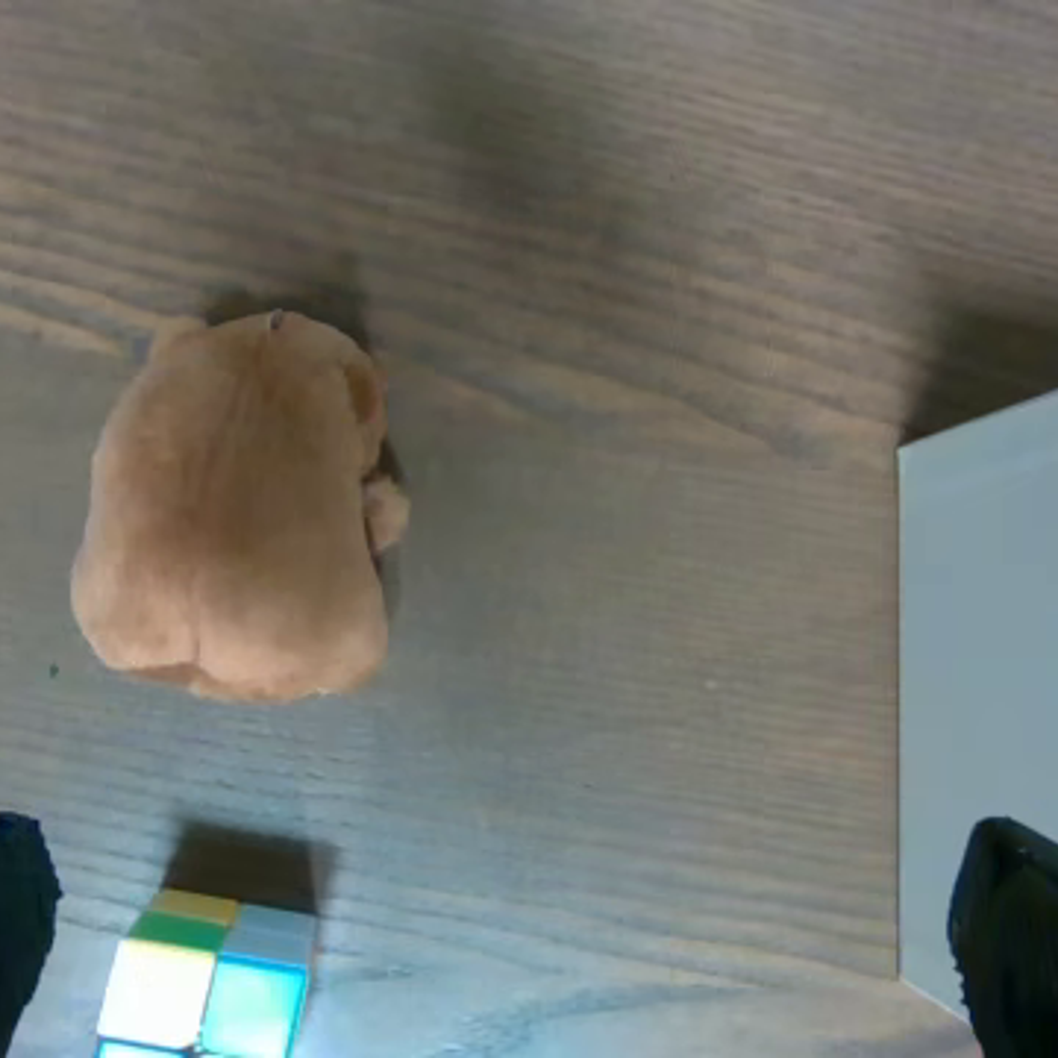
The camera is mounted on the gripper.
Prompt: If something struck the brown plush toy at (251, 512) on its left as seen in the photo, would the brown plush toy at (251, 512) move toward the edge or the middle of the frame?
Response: the middle

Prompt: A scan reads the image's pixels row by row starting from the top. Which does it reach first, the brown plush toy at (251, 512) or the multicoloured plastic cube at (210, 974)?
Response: the brown plush toy

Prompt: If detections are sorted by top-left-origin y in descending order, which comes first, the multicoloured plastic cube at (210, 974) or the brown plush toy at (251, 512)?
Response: the multicoloured plastic cube

